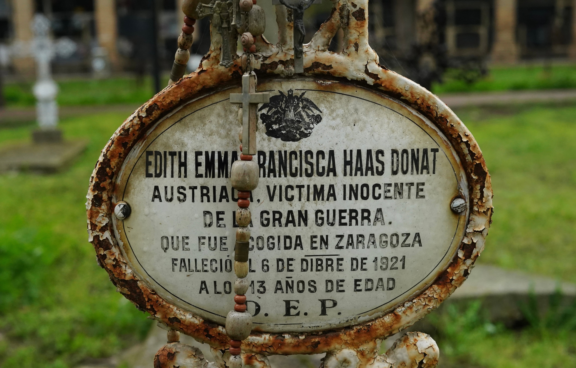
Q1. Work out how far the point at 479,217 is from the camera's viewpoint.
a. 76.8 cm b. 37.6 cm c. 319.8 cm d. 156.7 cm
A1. a.

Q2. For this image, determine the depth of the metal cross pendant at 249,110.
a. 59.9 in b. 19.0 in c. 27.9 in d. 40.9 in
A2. c.

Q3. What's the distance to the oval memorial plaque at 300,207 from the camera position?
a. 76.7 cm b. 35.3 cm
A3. a.

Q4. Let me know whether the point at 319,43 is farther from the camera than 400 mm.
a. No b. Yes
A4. b.

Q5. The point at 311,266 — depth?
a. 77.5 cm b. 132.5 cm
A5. a.

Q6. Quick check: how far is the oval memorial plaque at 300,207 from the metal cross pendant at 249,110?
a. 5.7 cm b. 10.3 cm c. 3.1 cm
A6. b.

